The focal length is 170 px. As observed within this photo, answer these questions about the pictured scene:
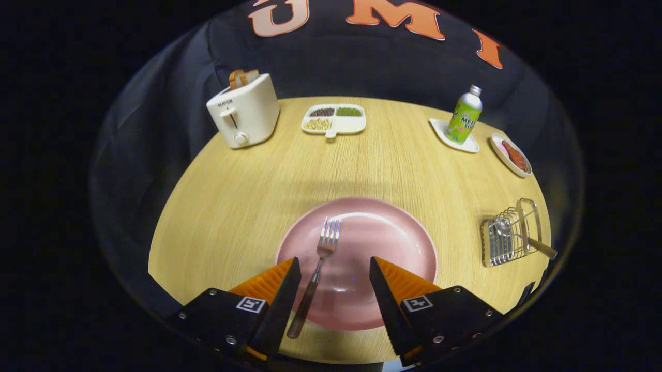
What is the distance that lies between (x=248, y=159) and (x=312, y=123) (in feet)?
0.631

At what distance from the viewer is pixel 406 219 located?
228mm

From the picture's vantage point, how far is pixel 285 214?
272 mm

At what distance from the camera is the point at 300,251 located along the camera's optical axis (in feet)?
0.720

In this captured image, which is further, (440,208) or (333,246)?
(440,208)

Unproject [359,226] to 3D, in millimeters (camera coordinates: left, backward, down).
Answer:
(-35, -244, 56)

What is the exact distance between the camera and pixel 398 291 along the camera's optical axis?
8.5cm

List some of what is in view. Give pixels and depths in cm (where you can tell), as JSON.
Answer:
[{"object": "small dish", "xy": [511, 155]}, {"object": "metal fork", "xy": [323, 253], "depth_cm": 21.9}, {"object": "wire cutlery holder", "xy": [509, 235]}, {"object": "white toaster", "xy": [244, 111], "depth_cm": 29.0}, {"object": "green bottle", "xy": [464, 116], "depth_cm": 28.1}, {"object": "pink plate", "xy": [393, 237], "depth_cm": 22.9}]

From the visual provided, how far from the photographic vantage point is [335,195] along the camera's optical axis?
29.1 cm

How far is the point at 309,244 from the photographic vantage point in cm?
22.7

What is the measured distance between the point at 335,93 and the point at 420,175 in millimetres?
611

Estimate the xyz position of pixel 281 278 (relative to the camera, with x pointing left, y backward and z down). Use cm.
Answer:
(4.1, -10.7, 7.4)

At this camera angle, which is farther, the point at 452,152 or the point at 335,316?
the point at 452,152

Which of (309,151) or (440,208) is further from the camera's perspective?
(309,151)

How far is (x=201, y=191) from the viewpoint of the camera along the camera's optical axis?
311 millimetres

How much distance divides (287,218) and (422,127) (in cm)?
44.9

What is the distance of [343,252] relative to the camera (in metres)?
0.223

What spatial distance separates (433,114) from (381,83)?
0.263m
